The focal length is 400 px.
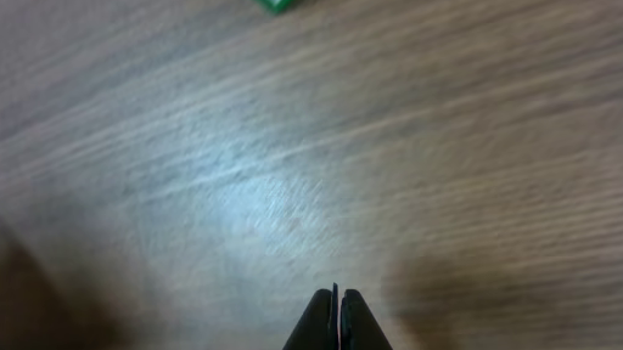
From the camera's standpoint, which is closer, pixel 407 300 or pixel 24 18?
pixel 407 300

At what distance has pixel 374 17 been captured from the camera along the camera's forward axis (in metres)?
0.121

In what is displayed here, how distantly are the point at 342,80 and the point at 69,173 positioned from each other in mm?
122

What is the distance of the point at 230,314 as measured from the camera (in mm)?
141

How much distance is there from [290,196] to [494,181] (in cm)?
6.4

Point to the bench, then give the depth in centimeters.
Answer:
(499, 190), 10.8 centimeters

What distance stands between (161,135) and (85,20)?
0.063 metres

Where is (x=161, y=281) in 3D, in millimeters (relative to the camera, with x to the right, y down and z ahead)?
(-56, 40, 152)

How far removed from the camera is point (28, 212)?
7.04 inches

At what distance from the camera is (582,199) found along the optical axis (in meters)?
0.100

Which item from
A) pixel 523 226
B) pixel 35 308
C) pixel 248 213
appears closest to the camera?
pixel 523 226

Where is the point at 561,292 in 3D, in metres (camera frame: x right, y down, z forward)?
(0.068, 0.032, 0.103)

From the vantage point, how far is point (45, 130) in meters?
0.175

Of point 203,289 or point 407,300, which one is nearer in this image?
point 407,300

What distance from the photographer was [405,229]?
11.8cm

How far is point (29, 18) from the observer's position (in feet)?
0.586

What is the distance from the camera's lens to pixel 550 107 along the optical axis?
103 millimetres

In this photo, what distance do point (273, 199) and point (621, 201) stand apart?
101 millimetres
